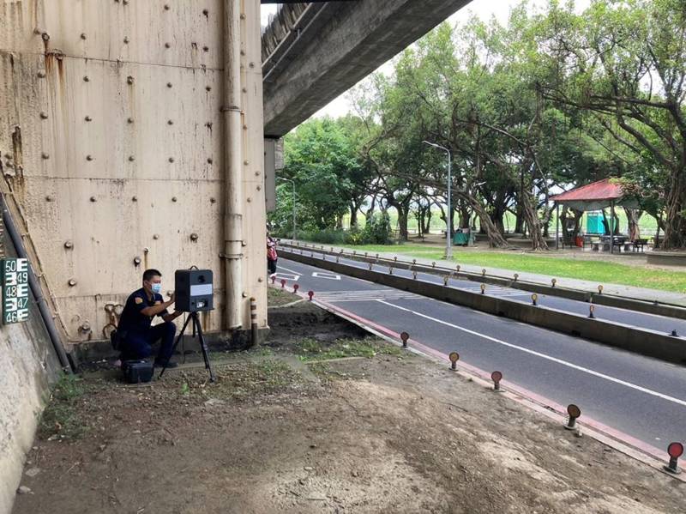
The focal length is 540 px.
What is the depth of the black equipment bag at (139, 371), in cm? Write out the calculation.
Opposite edges: (121, 371), (154, 371)
Physical span ≈ 37.9 cm
Span in pixels = 154 - 121 = 33 px
Distance from the camera = focal length × physical span / span in pixels = 540 × 37.9 / 33 = 620.2 cm
